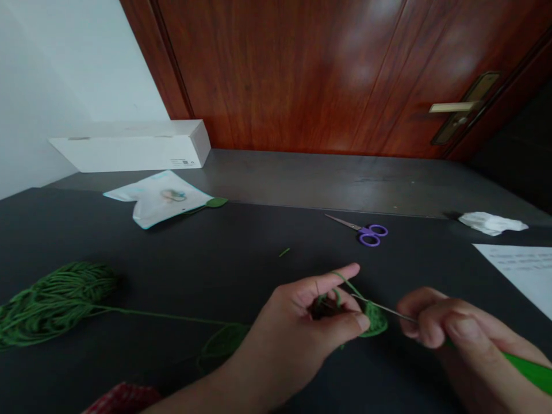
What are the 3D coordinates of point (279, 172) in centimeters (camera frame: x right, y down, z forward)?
(1.2, -14.3, 56.2)

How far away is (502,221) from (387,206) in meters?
0.188

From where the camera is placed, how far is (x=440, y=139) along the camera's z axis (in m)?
0.607

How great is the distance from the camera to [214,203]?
40.0 cm

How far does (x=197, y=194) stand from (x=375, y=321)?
423 millimetres

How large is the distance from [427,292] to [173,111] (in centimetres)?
87.3

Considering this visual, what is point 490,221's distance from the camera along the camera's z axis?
1.093ft

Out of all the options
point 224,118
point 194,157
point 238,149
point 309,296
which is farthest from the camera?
point 238,149

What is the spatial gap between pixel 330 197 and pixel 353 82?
45.6cm

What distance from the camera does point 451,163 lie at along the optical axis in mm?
636

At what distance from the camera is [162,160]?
52.4cm

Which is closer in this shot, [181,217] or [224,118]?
[181,217]

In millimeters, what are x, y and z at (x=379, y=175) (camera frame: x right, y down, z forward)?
(308, -125, 539)

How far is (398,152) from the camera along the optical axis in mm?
670

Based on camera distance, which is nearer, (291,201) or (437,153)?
(291,201)

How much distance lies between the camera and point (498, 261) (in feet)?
0.956

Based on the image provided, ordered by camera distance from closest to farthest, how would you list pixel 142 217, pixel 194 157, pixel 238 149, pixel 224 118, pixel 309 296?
pixel 309 296, pixel 142 217, pixel 194 157, pixel 224 118, pixel 238 149

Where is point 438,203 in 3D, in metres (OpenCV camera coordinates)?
(0.375, -0.010, 0.419)

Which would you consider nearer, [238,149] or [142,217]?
[142,217]

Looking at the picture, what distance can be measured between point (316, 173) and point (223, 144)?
435 millimetres

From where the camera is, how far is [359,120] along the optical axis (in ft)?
1.959

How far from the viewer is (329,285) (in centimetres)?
16.5

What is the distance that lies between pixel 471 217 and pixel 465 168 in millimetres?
418
